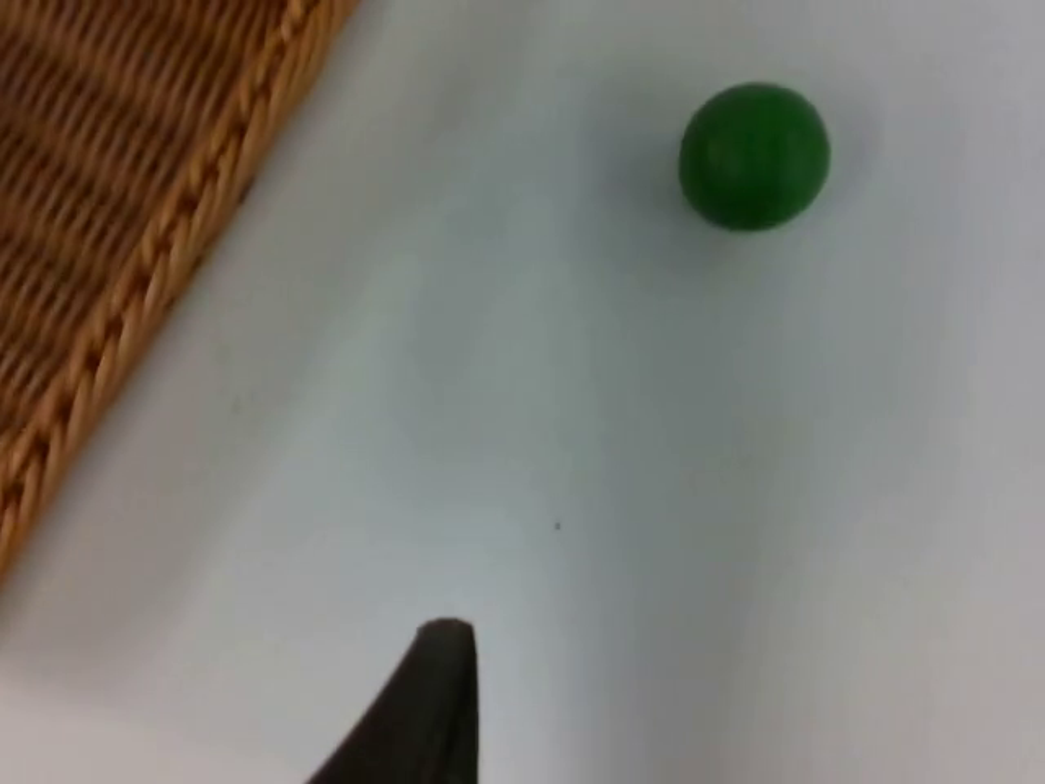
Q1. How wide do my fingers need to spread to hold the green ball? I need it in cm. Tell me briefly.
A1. Best guess: 4.3 cm.

